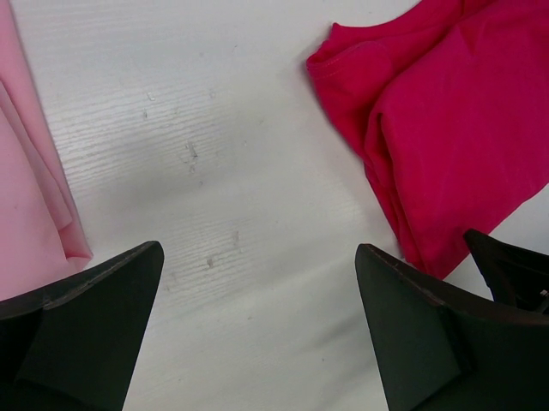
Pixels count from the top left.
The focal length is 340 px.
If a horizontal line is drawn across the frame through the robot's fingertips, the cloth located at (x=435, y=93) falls above it.
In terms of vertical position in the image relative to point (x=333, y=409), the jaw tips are further up.
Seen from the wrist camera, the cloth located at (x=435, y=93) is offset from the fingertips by 14.6 cm to the right.
